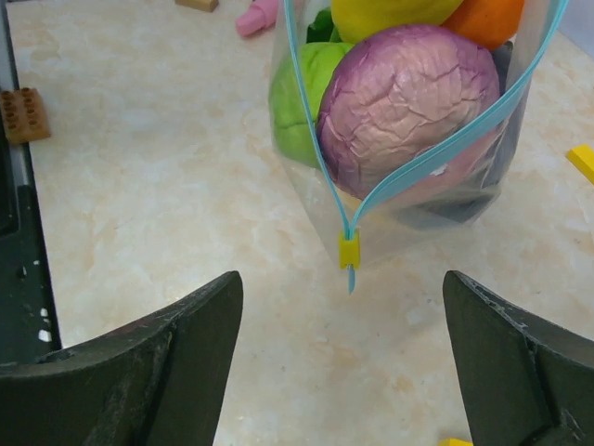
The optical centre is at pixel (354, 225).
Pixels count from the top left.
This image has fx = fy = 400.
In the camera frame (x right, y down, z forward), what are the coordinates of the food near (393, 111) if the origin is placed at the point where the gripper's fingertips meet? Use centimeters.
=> [1.8, -6.1, -0.7]
